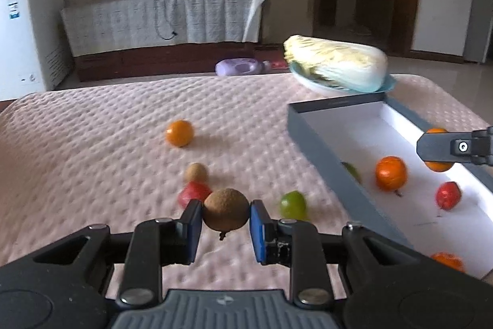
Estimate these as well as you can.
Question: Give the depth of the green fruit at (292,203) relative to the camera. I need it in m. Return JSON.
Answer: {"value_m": 0.263}

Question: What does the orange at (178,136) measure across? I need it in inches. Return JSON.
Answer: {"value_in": 1.4}

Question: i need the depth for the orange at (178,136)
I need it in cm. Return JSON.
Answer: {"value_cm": 36.7}

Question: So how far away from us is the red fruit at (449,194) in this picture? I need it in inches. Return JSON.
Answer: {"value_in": 9.7}

